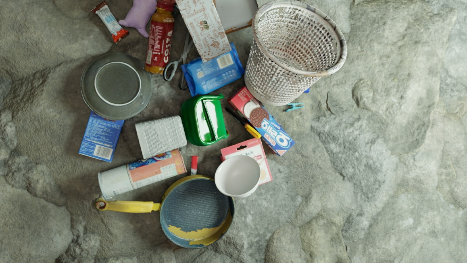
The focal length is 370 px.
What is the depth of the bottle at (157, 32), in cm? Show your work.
Edge pixels: (165, 1), (155, 73)
Actual span across the view: about 18.1 cm
Apparent span = sqrt((165 - 155)^2 + (73 - 1)^2) = 73 px
Depth = focal length * actual span / apparent span = 370 * 18.1 / 73 = 91.7 cm
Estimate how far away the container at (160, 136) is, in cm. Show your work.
Edge pixels: (138, 141), (184, 129)
Actual span across the view: about 11.9 cm
Apparent span = sqrt((184 - 138)^2 + (141 - 129)^2) = 48 px
Depth = focal length * actual span / apparent span = 370 * 11.9 / 48 = 91.7 cm
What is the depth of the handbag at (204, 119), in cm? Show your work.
Edge pixels: (204, 94), (204, 146)
Actual span across the view: about 13.2 cm
Apparent span = 146 - 94 = 52 px
Depth = focal length * actual span / apparent span = 370 * 13.2 / 52 = 93.9 cm
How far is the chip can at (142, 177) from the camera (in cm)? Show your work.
Edge pixels: (99, 187), (183, 160)
Actual span across the view: about 22.4 cm
Apparent span = sqrt((183 - 99)^2 + (187 - 160)^2) = 88 px
Depth = focal length * actual span / apparent span = 370 * 22.4 / 88 = 94.2 cm
